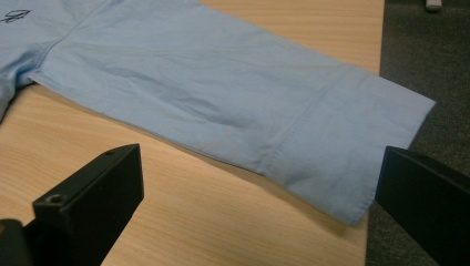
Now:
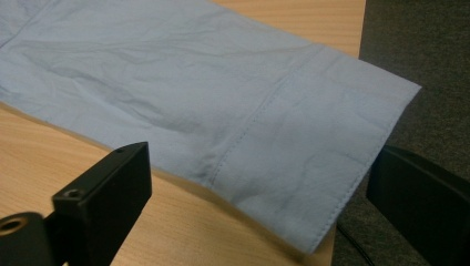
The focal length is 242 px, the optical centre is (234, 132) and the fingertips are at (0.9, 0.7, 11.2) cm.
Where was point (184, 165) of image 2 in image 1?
[241, 154]
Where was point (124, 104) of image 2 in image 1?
[179, 102]
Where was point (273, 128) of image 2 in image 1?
[320, 126]
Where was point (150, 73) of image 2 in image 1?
[205, 77]
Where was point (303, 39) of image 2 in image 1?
[334, 59]
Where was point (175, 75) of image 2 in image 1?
[229, 80]
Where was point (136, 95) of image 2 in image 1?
[194, 95]
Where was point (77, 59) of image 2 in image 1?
[131, 61]
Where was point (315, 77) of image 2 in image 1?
[351, 89]
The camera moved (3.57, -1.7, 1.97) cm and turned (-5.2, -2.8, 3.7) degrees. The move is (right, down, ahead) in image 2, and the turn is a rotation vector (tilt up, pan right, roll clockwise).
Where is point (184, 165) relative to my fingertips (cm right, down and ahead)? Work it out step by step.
Match in image 1: (241, 154)
Lens distortion: small
With the camera's turn undone = (241, 154) rotated by (5.2, 2.8, -3.7) degrees = (254, 131)
Parallax in x = 254 - 184 = 70 px
Pixels from centre = 254 - 234 = 20 px
Depth = (focal length · move right - pixels from centre · move ahead) / parallax = (242 · 3.57 - 20 · 1.97) / 70 = (863.94 - 39.4) / 70 = 824.54 / 70 = 11.8 cm
Right of the camera = (x - centre x) · depth / focal length = (184 - 234) · 11.8 / 242 = -2.4 cm
Down from the camera = (y - centre y) · depth / focal length = (165 - 132) · 11.8 / 242 = 1.6 cm
Offset = (right, down, depth) - fingertips = (-2.4, 1.6, 11.8) - (0.9, 0.7, 11.2) = (-3.3, 0.9, 0.6) cm
Between the fingers? maybe
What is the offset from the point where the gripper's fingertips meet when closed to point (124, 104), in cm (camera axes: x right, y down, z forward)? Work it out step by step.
Match in image 1: (179, 102)
Lens distortion: small
With the camera's turn undone = (179, 102) rotated by (5.2, 2.8, -3.7) degrees = (188, 83)
Parallax in x = 188 - 124 = 64 px
Pixels from centre = 188 - 234 = -46 px
Depth = (focal length · move right - pixels from centre · move ahead) / parallax = (242 · 3.57 - (-46) · 1.97) / 64 = (863.94 - (-90.62)) / 64 = 954.56 / 64 = 14.9 cm
Right of the camera = (x - centre x) · depth / focal length = (124 - 234) · 14.9 / 242 = -6.8 cm
Down from the camera = (y - centre y) · depth / focal length = (104 - 132) · 14.9 / 242 = -1.7 cm
Offset = (right, down, depth) - fingertips = (-6.8, -1.7, 14.9) - (0.9, 0.7, 11.2) = (-7.7, -2.4, 3.7) cm
Between the fingers? no
